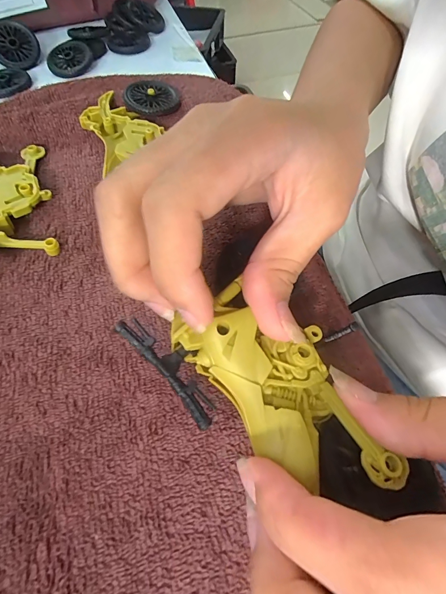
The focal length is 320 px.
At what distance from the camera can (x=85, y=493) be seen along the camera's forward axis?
4.65 inches

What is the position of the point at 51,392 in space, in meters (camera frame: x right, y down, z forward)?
(-0.070, 0.038, 0.133)

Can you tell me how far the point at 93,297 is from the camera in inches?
6.05

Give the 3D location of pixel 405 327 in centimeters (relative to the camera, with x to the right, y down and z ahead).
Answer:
(13.4, 2.1, 24.8)

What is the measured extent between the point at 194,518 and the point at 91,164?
0.19m

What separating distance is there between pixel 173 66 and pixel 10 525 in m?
0.32

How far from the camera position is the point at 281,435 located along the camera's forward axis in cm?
10.8

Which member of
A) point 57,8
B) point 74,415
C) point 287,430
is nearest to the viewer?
point 287,430

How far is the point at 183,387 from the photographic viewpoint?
121 mm

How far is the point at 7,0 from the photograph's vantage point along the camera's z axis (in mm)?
262

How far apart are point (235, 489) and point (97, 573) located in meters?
0.05

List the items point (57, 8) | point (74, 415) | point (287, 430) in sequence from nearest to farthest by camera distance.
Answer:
1. point (287, 430)
2. point (74, 415)
3. point (57, 8)

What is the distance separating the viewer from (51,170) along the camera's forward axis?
0.20 metres

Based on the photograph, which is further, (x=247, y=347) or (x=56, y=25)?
(x=56, y=25)

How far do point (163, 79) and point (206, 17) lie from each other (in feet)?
4.62

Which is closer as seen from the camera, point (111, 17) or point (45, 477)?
point (45, 477)

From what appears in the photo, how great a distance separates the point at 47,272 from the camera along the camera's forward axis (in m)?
0.16

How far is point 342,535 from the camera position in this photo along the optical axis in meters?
0.08

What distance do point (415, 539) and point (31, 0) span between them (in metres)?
0.43

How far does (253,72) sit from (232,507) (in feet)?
6.43

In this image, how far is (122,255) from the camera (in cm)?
10.3

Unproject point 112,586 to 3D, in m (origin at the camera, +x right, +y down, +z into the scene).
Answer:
(-0.035, 0.088, 0.107)

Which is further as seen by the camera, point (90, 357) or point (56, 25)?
point (56, 25)
